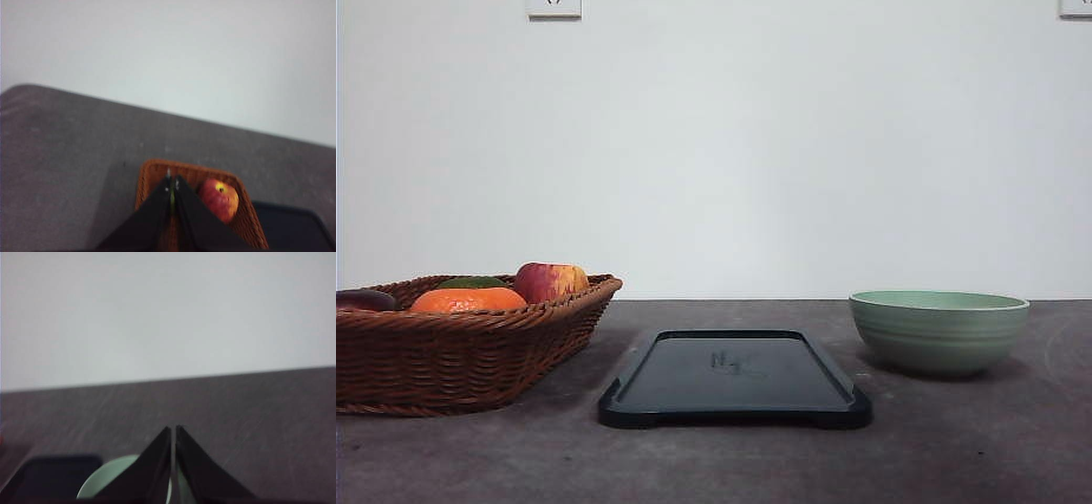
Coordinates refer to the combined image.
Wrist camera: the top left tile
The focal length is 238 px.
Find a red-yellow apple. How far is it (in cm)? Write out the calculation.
Position in the image: (219, 198)
Opposite edges: (204, 182), (236, 212)
Size in the image = sqrt((236 - 204)^2 + (212 - 182)^2) = 44 px
Real size ≈ 7.0 cm
Depth = focal length * real size / size in the image = 238 * 7.0 / 44 = 37.9 cm
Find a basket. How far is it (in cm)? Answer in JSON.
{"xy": [150, 176], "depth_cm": 42.6}
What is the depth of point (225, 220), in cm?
38.5
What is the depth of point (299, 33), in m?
0.66
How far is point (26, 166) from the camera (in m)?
0.44
